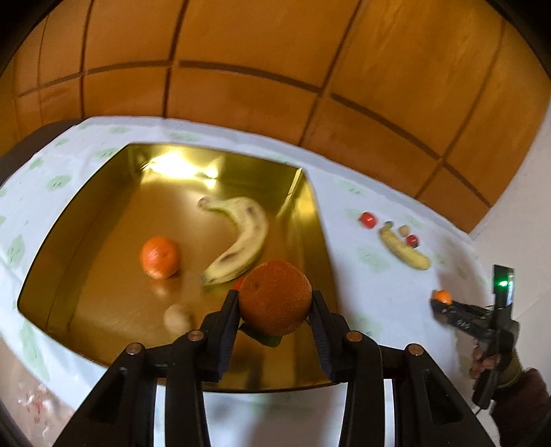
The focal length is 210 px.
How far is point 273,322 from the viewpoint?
0.328ft

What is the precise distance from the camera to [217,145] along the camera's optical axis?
38.5cm

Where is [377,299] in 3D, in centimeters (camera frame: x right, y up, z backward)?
(13.9, -8.0, -25.1)

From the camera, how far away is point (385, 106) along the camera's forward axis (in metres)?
0.373

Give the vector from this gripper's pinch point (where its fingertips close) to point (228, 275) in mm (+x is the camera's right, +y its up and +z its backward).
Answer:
(-41, 2, -57)

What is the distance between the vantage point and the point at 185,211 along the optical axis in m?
0.248

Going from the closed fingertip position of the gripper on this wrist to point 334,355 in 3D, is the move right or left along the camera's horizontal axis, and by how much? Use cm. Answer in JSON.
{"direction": "right", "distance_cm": 2.3}

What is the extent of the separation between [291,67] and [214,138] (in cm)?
23.7

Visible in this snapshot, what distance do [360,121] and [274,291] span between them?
489mm

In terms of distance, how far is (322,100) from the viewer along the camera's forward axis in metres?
0.400

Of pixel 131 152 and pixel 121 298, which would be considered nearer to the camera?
pixel 121 298

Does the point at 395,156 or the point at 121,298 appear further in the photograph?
the point at 395,156

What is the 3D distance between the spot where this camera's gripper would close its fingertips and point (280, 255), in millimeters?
118

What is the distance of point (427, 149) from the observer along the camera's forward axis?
0.423m

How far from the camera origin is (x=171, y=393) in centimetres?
4.4

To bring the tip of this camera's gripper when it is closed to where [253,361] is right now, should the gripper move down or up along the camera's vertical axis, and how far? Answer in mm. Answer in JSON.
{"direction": "down", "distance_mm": 72}

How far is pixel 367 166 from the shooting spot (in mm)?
502

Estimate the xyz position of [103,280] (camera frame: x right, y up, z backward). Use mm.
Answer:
(-171, -41, -159)

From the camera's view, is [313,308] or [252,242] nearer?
[313,308]

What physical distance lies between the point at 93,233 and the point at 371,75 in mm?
582

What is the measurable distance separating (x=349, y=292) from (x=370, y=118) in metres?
0.416

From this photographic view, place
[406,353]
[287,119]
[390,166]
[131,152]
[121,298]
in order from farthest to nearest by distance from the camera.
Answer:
[390,166] → [287,119] → [131,152] → [121,298] → [406,353]

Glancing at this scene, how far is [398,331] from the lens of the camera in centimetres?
22.4

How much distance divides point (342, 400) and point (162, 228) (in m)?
0.267

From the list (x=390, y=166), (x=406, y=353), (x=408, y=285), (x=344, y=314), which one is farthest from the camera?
(x=390, y=166)

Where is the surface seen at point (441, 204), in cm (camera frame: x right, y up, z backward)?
(55.7, 11.9, -53.2)

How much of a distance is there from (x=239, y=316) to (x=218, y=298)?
3.56 inches
